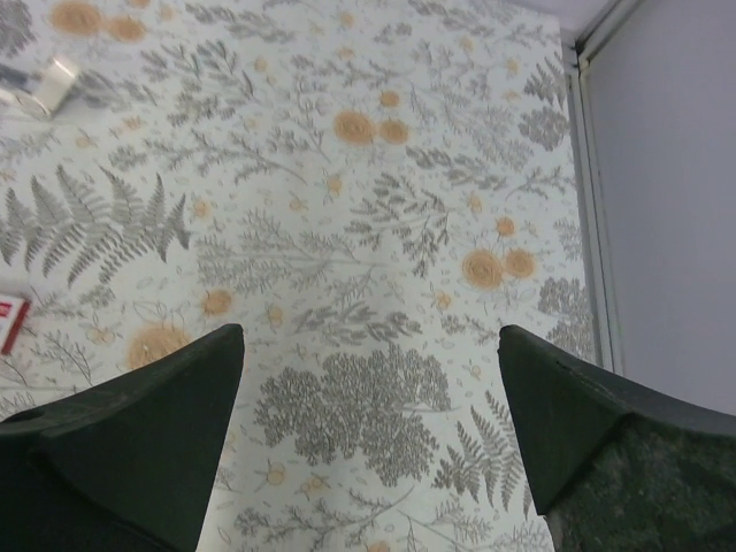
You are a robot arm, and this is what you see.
Query: Let me know whether the surface at (349,484) is farther from the camera than 150mm.
A: No
B: Yes
Result: B: Yes
Query: Would you say the surface at (63,212) or the surface at (526,306) is farther from the camera?
A: the surface at (526,306)
B: the surface at (63,212)
Result: A: the surface at (526,306)
Query: Need the farther of the surface at (434,297) and the surface at (81,403) from the camera.
A: the surface at (434,297)
B: the surface at (81,403)
Result: A: the surface at (434,297)
Query: Next: the surface at (554,474) or the surface at (392,436), which is closer to the camera?
A: the surface at (554,474)
B: the surface at (392,436)
Result: A: the surface at (554,474)
Query: Please give distance of the surface at (349,484) from the surface at (526,306).
A: 220mm
B: 318mm
Result: A: 220mm
Query: Please compute the straight-line distance between the surface at (81,403) and the surface at (434,297).
A: 148mm
B: 222mm
C: 331mm
Result: C: 331mm
Query: Please compute the straight-line distance between the surface at (63,212) and the surface at (392,436).
A: 158mm
B: 306mm
Result: B: 306mm
